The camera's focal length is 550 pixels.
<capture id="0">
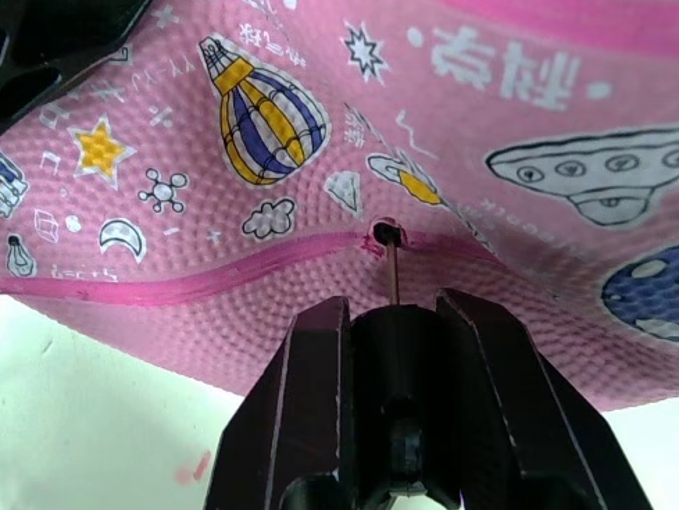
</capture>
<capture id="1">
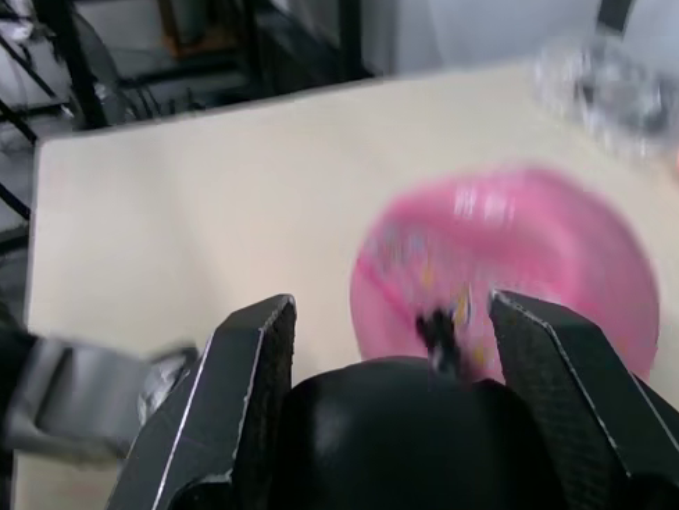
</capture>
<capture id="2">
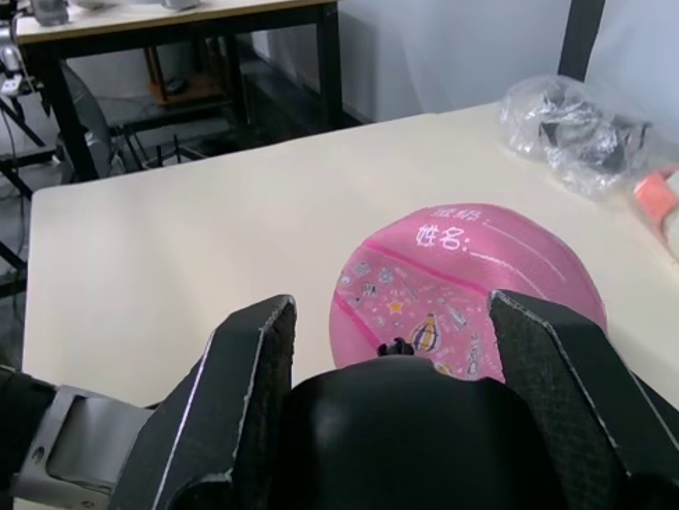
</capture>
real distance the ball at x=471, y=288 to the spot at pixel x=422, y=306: 3 cm
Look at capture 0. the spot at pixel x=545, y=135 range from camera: 6 cm
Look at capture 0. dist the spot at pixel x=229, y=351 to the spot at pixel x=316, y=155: 4 cm
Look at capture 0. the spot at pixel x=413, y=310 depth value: 9 cm
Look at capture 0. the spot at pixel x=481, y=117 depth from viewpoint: 6 cm
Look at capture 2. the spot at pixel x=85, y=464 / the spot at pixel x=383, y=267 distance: 20 cm
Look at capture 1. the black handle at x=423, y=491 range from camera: 7 cm
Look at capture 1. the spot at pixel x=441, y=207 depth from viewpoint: 30 cm
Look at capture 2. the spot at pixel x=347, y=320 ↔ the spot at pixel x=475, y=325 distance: 8 cm
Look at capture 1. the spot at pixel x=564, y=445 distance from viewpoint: 7 cm
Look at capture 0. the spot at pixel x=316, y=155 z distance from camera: 10 cm
